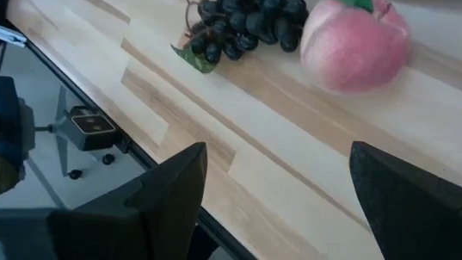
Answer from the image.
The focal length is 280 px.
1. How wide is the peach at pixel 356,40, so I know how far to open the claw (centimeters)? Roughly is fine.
about 8 centimeters
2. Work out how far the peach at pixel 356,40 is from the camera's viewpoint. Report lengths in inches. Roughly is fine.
about 7 inches
